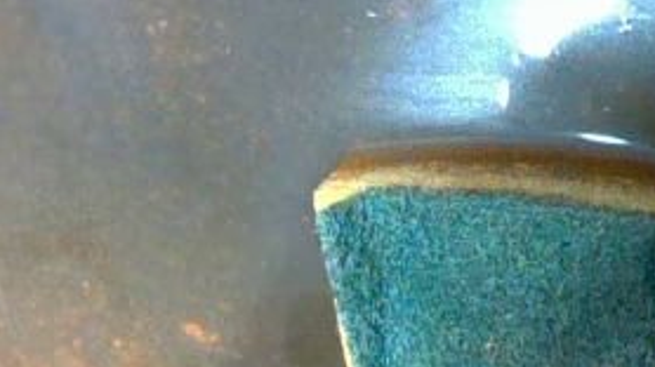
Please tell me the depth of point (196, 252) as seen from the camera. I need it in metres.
approximately 0.139 m
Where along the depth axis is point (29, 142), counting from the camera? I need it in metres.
approximately 0.147 m
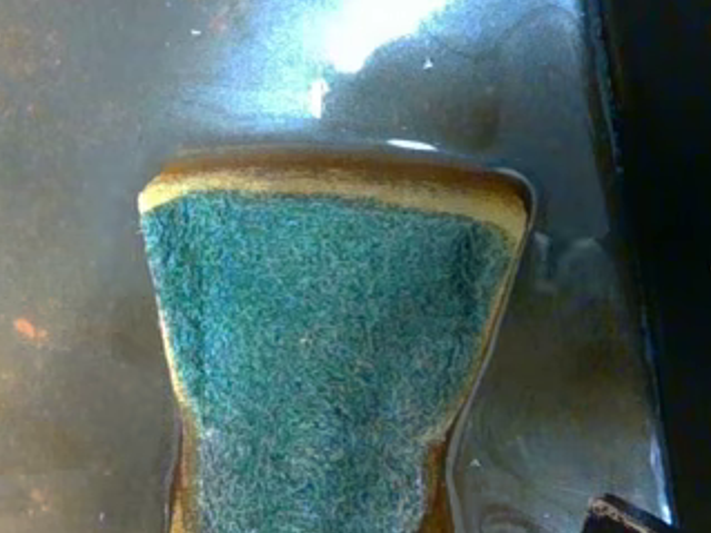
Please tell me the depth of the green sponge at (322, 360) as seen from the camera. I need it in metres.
approximately 0.102 m
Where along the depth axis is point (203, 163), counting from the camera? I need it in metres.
approximately 0.123 m
